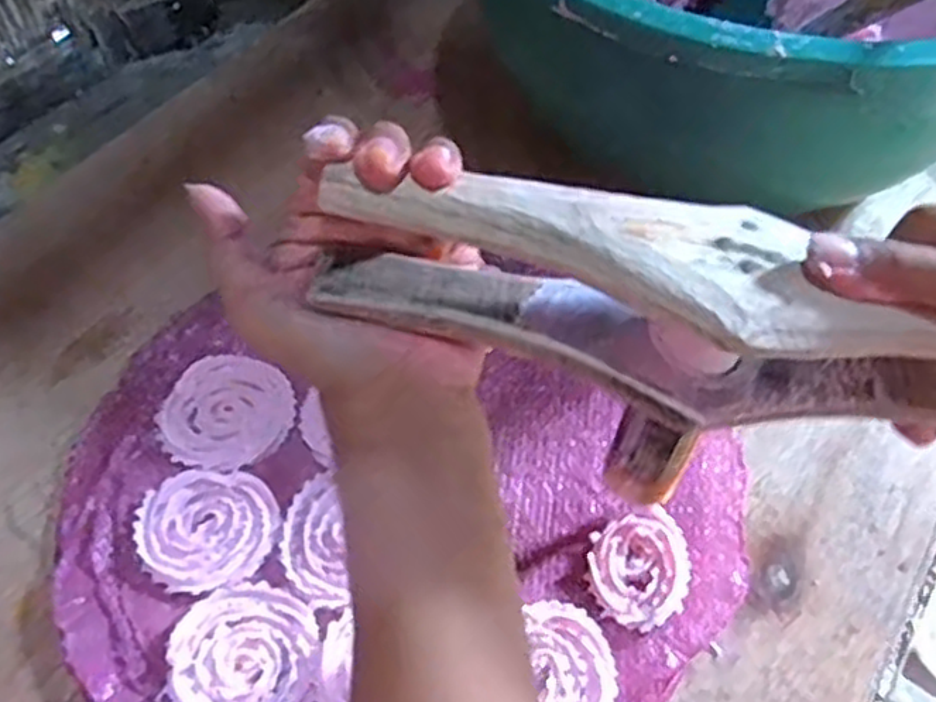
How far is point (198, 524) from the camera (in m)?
0.476
